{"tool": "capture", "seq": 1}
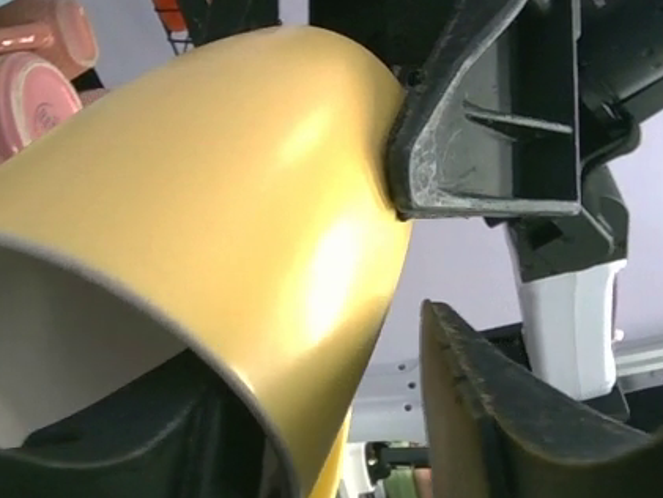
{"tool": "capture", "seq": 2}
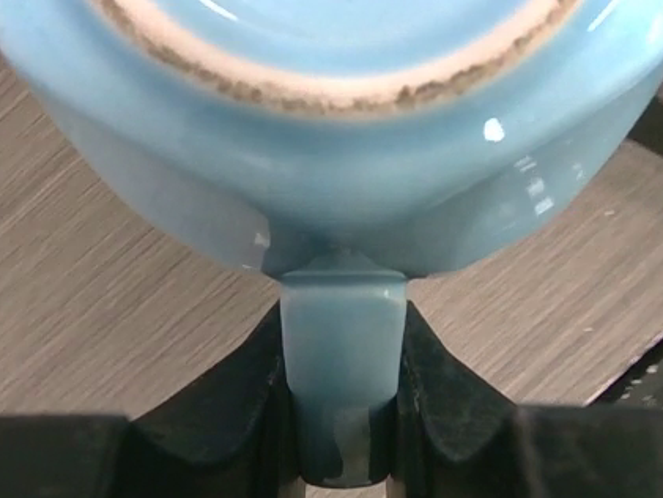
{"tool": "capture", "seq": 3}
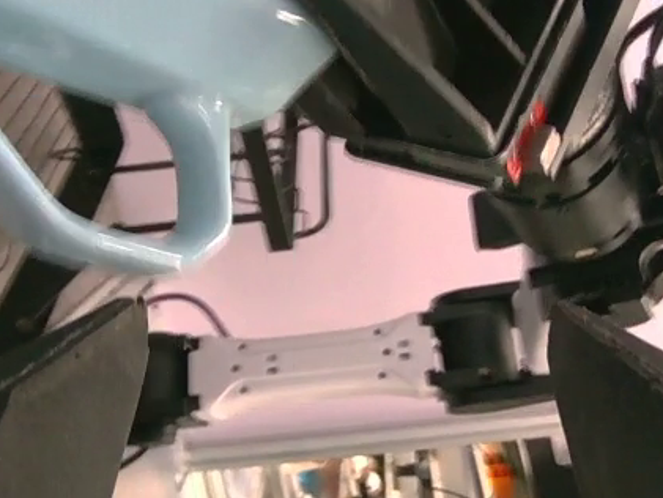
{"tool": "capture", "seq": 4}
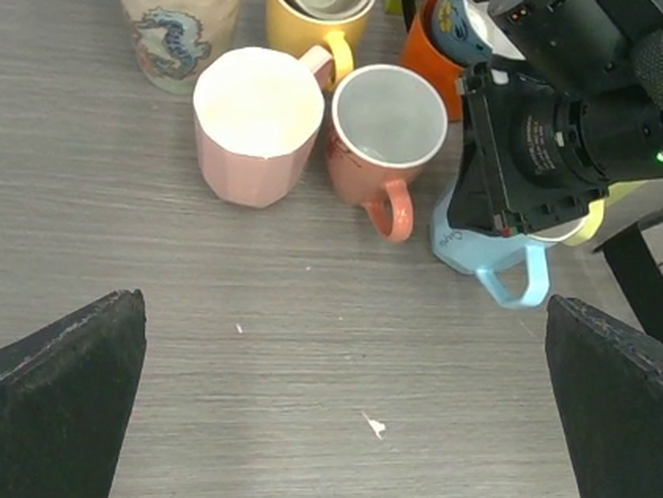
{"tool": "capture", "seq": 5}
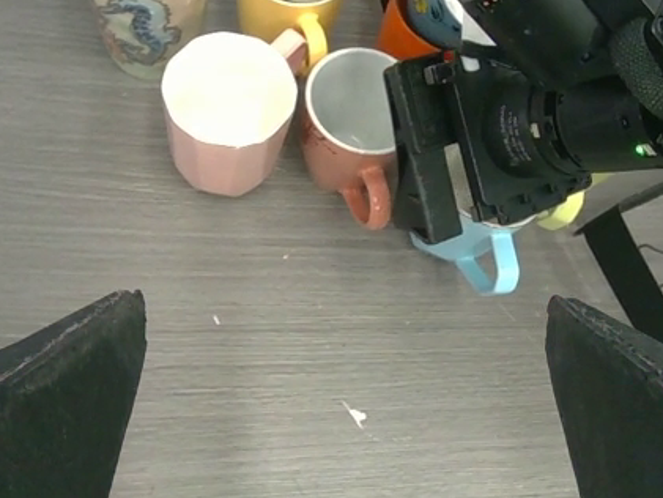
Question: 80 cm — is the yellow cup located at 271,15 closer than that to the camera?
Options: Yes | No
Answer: Yes

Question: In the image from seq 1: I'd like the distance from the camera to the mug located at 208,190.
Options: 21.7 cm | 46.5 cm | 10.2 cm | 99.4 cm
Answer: 10.2 cm

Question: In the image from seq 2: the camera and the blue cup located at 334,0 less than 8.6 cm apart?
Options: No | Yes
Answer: Yes

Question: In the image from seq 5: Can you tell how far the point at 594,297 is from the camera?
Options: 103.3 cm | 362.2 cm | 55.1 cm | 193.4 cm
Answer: 55.1 cm

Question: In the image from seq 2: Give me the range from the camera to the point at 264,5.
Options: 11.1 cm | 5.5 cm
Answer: 5.5 cm

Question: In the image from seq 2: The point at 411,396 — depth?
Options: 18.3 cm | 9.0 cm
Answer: 9.0 cm

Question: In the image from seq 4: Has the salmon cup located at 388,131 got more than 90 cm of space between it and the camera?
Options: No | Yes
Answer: No

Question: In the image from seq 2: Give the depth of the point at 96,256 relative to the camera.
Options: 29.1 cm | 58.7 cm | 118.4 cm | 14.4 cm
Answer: 29.1 cm

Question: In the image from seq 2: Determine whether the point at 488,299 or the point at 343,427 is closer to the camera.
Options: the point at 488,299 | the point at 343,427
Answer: the point at 343,427

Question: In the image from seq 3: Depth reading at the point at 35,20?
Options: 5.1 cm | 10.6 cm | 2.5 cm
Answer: 10.6 cm

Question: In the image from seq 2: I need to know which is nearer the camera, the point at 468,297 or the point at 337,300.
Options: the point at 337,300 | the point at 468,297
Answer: the point at 337,300

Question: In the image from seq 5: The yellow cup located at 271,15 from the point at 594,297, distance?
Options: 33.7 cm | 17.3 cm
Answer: 33.7 cm

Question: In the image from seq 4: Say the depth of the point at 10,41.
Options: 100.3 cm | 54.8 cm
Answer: 54.8 cm

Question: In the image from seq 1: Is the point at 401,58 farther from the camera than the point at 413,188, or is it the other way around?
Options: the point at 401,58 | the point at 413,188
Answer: the point at 401,58

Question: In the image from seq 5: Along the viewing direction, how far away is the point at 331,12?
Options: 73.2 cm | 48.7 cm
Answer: 48.7 cm

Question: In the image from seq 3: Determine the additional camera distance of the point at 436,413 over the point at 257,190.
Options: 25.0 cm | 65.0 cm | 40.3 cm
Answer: 40.3 cm

